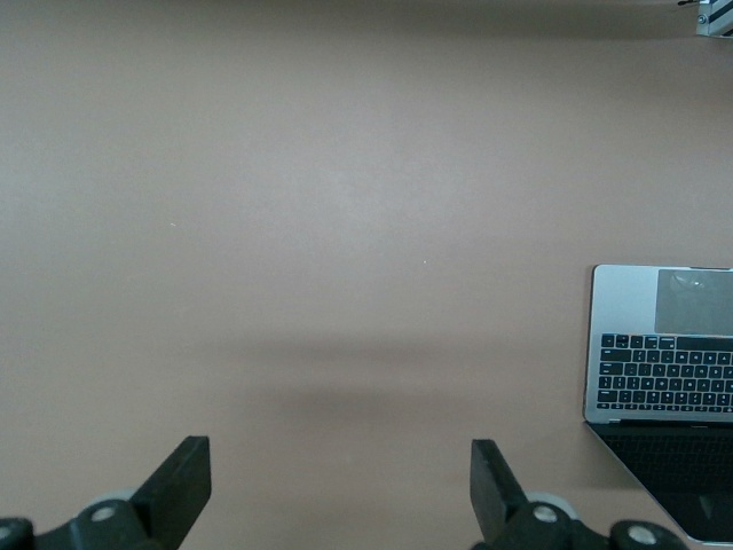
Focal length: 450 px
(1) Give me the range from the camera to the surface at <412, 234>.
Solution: 57.5 centimeters.
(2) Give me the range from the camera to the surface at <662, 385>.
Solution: 58.2 centimeters.
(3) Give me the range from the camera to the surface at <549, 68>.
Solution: 56.3 centimeters.
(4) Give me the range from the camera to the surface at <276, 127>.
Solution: 56.6 centimeters.
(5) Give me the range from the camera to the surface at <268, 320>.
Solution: 58.1 centimeters.
